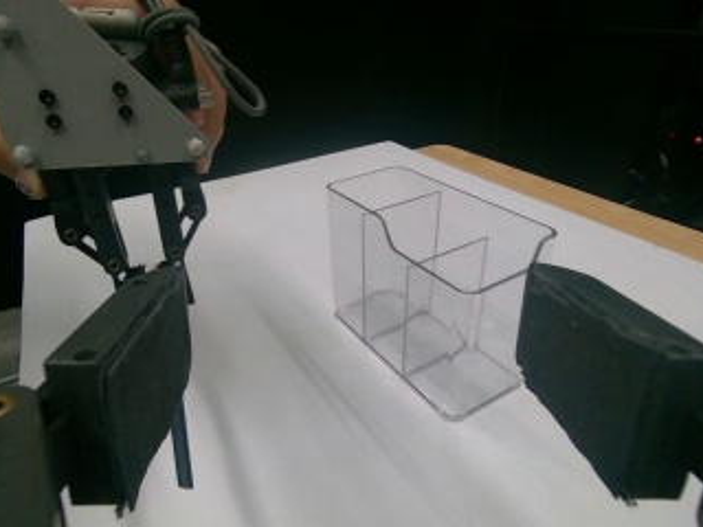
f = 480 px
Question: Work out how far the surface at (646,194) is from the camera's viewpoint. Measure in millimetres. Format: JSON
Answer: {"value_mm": 1754}

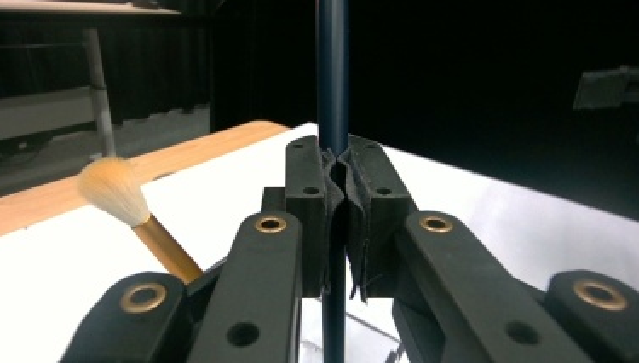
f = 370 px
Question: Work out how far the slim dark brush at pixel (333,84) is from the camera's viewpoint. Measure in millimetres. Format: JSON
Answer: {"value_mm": 87}

